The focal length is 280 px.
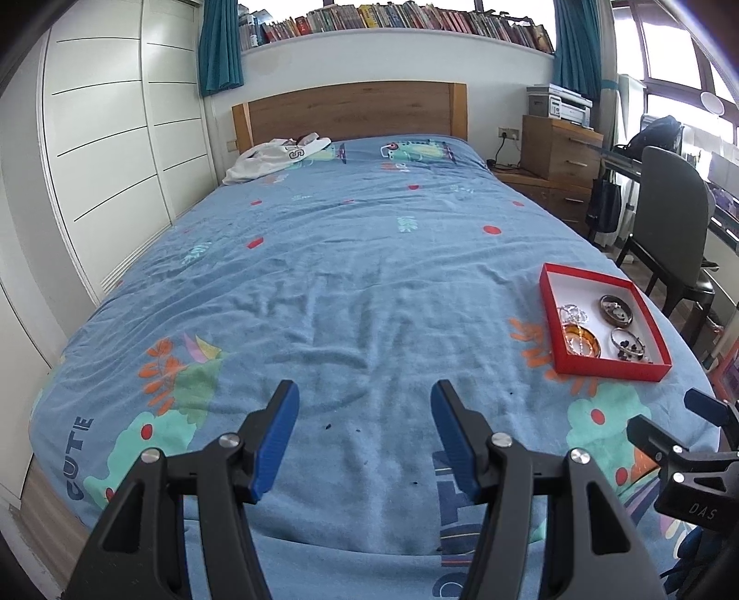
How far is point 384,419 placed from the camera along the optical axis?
27.2cm

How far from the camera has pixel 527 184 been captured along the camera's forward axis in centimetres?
142.5

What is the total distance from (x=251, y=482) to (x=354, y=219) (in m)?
0.66

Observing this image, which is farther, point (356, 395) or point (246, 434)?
point (356, 395)

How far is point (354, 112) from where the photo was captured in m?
1.48

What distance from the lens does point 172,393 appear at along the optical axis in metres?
0.30

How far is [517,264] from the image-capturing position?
0.47 m

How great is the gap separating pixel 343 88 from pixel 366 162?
0.72m

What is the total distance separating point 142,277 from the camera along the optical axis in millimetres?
579

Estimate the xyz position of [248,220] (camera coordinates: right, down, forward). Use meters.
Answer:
(-0.335, -0.258, 0.736)

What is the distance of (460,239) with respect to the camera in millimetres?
560

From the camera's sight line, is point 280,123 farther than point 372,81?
Yes

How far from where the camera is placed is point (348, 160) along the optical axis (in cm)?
128.3

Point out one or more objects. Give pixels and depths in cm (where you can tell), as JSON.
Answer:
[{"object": "printer", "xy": [559, 104], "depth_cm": 111.8}, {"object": "shallow red box", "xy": [608, 372]}, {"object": "grey chair", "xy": [670, 222]}, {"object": "white garment", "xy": [273, 157], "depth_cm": 130.2}, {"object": "wooden headboard", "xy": [351, 111], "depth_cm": 147.8}]

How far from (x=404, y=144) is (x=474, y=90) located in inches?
31.42

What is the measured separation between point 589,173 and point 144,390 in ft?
7.59

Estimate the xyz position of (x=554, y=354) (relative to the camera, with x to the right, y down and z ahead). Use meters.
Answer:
(0.239, 0.055, 0.300)

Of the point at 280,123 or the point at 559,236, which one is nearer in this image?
the point at 559,236
